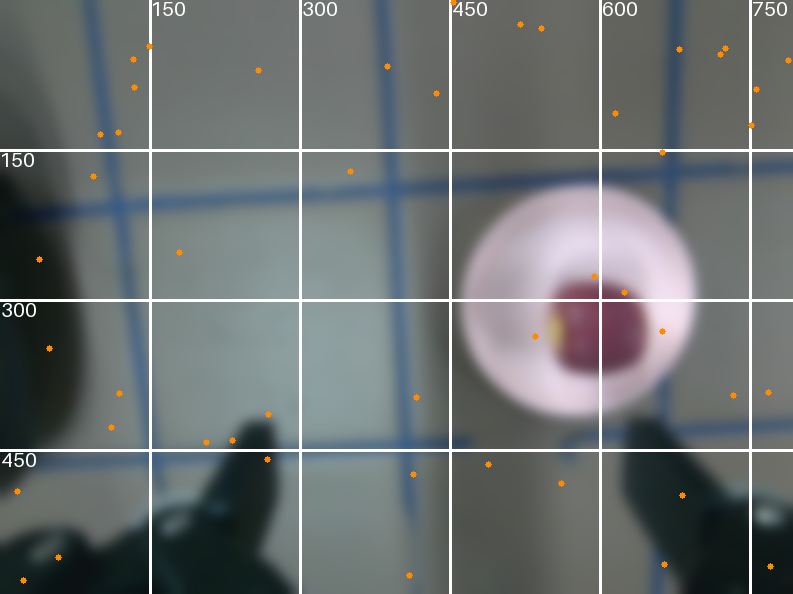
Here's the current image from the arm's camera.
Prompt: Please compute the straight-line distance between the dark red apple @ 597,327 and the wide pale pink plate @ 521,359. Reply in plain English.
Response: roughly 9.3cm

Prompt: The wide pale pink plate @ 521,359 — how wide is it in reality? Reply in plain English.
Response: It's about 19.7cm across.

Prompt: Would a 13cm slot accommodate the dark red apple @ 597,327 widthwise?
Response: yes

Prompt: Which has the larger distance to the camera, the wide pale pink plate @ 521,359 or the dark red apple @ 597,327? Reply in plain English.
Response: The farther one is the wide pale pink plate.

